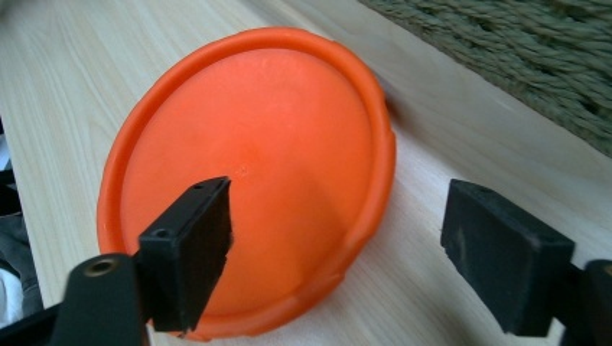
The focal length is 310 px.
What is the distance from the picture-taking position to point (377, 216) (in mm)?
116

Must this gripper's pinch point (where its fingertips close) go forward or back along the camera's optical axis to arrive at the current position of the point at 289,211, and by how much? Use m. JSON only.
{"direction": "forward", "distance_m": 0.027}

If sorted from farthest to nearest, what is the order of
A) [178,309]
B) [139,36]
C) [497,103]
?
1. [139,36]
2. [497,103]
3. [178,309]

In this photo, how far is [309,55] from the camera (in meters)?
0.154

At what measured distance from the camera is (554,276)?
0.199 feet

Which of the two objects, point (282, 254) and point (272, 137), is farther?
point (272, 137)

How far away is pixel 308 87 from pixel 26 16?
0.346 m

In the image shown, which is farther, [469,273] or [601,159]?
[601,159]

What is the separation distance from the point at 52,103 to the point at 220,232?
0.248 meters

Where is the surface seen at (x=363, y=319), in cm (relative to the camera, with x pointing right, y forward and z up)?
(2.2, 12.0, -5.6)

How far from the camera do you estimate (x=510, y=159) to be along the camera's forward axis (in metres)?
0.122

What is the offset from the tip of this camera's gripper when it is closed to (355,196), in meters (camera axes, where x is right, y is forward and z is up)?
(0.012, 0.015, -0.003)

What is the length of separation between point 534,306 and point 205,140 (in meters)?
0.150

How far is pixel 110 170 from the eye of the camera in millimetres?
165

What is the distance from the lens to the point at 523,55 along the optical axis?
0.367 feet

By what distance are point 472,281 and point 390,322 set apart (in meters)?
0.047

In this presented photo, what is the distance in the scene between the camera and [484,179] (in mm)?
123

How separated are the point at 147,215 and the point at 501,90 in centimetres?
17.4

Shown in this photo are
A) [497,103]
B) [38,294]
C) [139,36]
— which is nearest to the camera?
[497,103]

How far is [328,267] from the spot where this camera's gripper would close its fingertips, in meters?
0.028

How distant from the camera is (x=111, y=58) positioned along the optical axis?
0.241 m

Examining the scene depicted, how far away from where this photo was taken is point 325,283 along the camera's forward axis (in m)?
0.113

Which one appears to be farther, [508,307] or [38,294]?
[38,294]

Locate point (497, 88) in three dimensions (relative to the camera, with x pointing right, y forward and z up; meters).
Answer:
(0.082, 0.134, 0.036)

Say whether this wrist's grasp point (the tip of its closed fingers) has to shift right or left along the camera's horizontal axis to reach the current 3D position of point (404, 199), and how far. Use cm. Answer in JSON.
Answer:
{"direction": "right", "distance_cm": 3.2}

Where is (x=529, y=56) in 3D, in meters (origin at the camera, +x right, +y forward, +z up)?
(0.079, 0.110, 0.041)

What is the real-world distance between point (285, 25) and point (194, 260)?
0.163 metres
